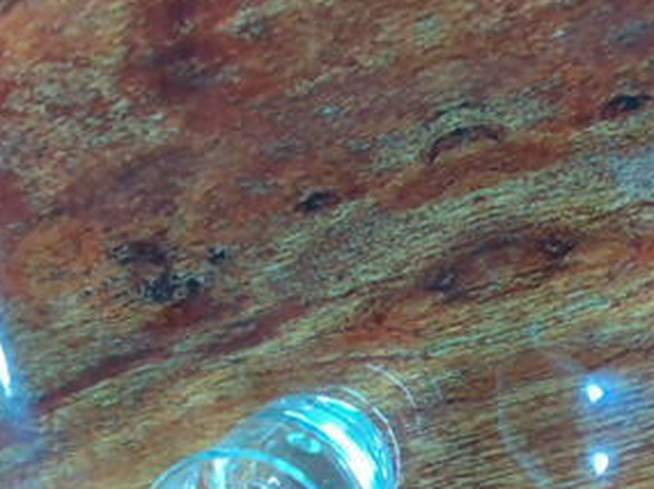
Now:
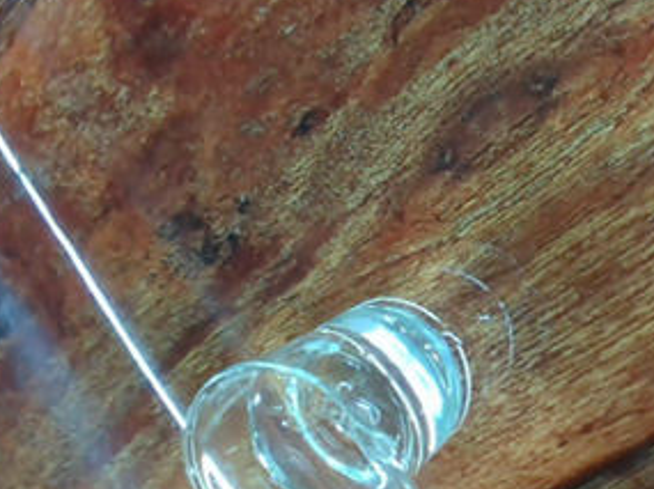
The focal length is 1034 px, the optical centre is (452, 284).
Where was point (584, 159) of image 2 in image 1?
[573, 324]
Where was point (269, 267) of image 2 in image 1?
[223, 324]
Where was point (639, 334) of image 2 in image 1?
out of view
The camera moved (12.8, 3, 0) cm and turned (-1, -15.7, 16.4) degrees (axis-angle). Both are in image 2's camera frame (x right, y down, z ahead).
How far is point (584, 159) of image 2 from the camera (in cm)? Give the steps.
Same point in image 1: (573, 324)
Lens distortion: small
Without the rotation = (573, 324) rotated by (1, 15.7, -16.4) degrees = (878, 227)
Parallax in x = 878 - 584 = 294 px
Pixels from centre = 878 - 452 = 426 px
Depth = (focal length × move right - pixels from centre × move ahead) / parallax = (1034 × 12.8 - 426 × 0) / 294 = (13235.2 - 0) / 294 = 13235.2 / 294 = 45.0 cm
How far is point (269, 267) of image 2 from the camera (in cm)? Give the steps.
Same point in image 1: (223, 324)
Lens distortion: small
Without the rotation = (223, 324) rotated by (1, 15.7, -16.4) degrees = (524, 327)
Parallax in x = 524 - 269 = 255 px
Pixels from centre = 524 - 452 = 72 px
Depth = (focal length × move right - pixels from centre × move ahead) / parallax = (1034 × 12.8 - 72 × 0) / 255 = (13235.2 - 0) / 255 = 13235.2 / 255 = 51.9 cm
